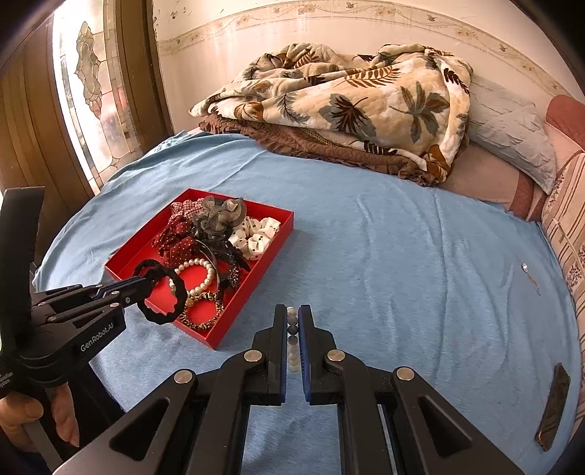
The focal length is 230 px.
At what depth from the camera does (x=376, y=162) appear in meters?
0.514

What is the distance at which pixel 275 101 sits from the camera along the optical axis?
51.9 cm

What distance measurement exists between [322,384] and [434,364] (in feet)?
0.787

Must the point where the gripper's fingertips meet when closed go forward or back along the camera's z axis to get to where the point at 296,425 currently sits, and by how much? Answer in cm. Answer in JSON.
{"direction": "forward", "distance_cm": 4.4}

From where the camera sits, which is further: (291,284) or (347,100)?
(347,100)

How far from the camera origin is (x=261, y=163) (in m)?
0.557

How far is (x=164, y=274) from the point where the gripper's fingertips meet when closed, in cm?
13.1

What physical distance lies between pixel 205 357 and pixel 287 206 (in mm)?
302

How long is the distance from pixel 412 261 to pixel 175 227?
1.279 feet

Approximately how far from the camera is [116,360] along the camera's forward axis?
0.208 metres

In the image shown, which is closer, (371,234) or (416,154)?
(371,234)

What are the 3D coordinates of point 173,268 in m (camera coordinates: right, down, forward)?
(-0.173, 0.024, 0.304)

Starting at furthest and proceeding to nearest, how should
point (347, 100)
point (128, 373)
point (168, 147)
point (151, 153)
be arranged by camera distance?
1. point (151, 153)
2. point (168, 147)
3. point (347, 100)
4. point (128, 373)

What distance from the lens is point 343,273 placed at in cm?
31.2

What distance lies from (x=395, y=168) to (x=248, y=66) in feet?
2.290

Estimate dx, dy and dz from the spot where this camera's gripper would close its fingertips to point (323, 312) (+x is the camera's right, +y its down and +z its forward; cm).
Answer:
(4.2, 4.0, 14.1)

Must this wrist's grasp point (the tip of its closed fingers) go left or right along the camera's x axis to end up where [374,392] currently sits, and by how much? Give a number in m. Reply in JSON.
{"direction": "right", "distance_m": 0.024}

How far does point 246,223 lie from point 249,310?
0.442 ft

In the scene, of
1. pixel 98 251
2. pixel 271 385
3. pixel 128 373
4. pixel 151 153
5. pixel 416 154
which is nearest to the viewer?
pixel 271 385

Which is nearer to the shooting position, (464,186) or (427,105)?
(427,105)

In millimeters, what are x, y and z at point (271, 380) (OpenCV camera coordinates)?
(-6, 42, 65)

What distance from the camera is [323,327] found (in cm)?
25.6

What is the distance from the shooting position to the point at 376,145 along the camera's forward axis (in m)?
0.487

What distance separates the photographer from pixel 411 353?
0.728ft

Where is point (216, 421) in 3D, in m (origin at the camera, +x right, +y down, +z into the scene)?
(-0.018, 0.043, 0.043)

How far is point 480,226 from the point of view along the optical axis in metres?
0.370

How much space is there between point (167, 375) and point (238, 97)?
0.796 meters
